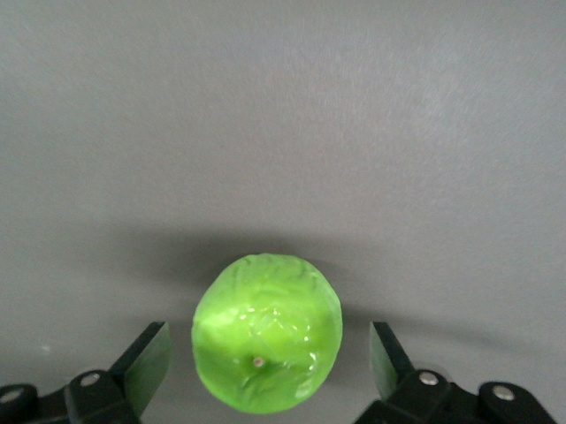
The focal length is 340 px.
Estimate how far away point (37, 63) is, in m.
0.20
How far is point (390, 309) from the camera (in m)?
0.20
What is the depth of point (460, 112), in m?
0.18
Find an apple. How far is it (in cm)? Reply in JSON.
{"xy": [266, 335], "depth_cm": 12.7}
